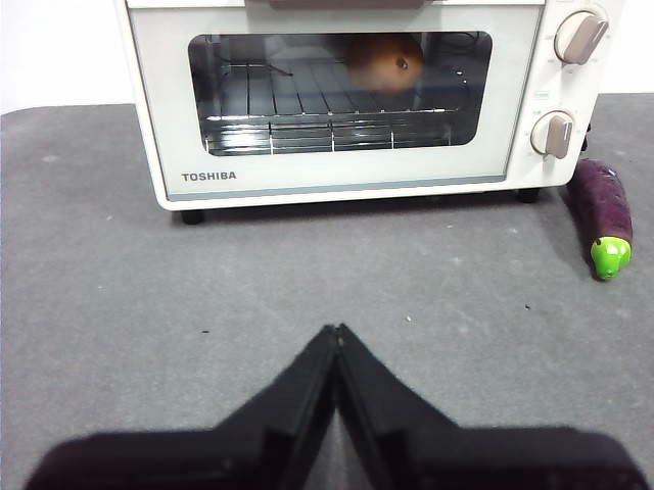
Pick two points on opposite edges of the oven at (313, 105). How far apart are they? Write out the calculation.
Actual span ≈ 35.4 cm
Edge pixels: (137, 105), (594, 105)
Span in the image = 594 - 137 = 457 px
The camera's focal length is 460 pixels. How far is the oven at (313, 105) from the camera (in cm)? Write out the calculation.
Depth = focal length × actual span / span in the image = 460 × 35.4 / 457 = 35.6 cm
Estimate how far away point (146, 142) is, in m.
0.346
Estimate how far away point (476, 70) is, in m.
0.356
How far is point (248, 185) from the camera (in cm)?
37.9
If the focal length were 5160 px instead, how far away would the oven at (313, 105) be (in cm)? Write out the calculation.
Depth = focal length × actual span / span in the image = 5160 × 35.4 / 457 = 399.7 cm
